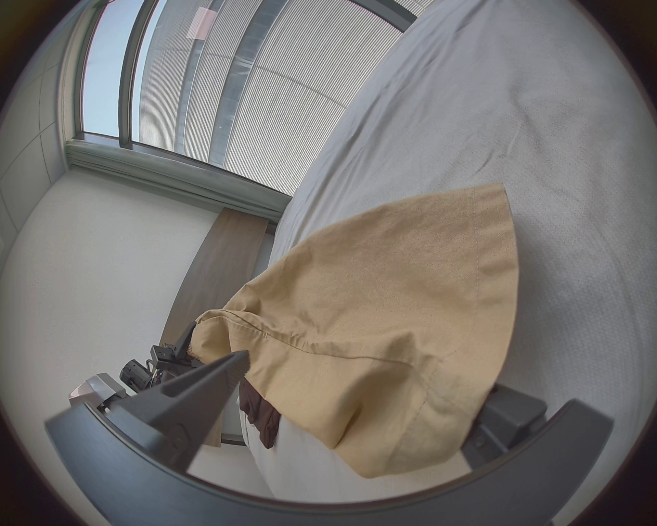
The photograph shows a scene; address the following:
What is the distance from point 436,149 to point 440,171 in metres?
0.037

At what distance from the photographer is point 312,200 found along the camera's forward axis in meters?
0.538

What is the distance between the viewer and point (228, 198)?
1.176 metres

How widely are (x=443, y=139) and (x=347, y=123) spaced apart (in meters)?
0.598

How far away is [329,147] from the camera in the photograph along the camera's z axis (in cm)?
72.1

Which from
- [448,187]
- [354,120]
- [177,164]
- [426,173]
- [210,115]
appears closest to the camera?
[448,187]

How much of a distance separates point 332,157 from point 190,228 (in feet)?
3.852

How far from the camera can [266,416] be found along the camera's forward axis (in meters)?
0.323

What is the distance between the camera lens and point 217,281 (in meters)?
0.961

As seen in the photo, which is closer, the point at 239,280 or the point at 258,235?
the point at 239,280

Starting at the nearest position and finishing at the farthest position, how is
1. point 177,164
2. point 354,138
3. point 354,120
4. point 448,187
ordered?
point 448,187, point 354,138, point 354,120, point 177,164

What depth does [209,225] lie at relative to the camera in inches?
47.67

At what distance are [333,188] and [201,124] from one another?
1250 mm

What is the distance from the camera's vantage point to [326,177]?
50.4cm

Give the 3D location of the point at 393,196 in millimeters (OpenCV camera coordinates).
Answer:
(84, -85, 211)

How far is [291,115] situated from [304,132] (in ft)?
0.464

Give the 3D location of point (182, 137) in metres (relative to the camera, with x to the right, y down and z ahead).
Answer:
(-1.078, -0.929, 0.905)

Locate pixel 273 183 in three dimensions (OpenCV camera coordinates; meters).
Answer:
(-0.418, -0.614, 1.272)

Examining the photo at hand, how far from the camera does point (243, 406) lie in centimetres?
38.8

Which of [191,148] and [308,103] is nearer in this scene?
[308,103]

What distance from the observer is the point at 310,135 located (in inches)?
39.62

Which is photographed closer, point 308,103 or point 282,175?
point 308,103

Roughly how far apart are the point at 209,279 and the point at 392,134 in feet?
3.667
